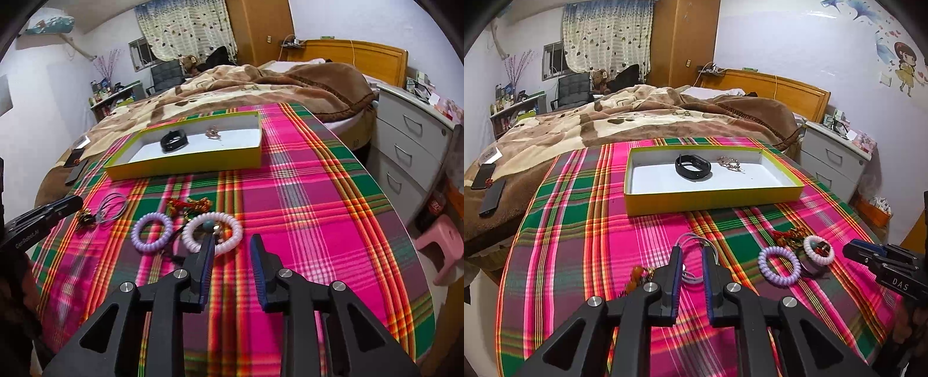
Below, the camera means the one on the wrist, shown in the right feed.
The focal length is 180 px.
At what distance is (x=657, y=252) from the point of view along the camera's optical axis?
0.180 metres

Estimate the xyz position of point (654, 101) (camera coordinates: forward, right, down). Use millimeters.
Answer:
(1150, -283, -614)

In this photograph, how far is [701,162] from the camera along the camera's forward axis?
1.076 feet

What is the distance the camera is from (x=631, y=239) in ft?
0.620

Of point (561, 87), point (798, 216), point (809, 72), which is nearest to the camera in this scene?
point (798, 216)

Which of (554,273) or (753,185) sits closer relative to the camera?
(554,273)

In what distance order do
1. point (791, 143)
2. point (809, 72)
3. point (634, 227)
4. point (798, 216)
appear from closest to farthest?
point (634, 227) < point (798, 216) < point (791, 143) < point (809, 72)

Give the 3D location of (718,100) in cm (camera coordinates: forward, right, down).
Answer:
(113.6, 15.5, -59.9)

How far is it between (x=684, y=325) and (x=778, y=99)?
157.4cm

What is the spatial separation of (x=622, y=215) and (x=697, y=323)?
156 mm

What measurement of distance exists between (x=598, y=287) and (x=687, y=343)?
95 millimetres

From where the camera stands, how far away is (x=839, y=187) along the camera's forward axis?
2.426 feet

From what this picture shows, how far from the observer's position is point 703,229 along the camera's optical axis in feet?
0.709

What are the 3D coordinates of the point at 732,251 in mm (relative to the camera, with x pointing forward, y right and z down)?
(193, 41, 70)

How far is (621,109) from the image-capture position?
3.244 feet

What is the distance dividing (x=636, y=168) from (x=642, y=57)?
8.483ft

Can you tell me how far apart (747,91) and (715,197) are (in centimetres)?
164.3

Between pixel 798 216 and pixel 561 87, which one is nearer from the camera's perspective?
pixel 798 216

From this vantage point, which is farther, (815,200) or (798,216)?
(815,200)

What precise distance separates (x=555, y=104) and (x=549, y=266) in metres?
2.524

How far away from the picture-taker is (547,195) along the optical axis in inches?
8.95

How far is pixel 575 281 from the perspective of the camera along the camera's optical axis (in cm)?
13.3

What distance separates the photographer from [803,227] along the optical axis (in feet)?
0.776
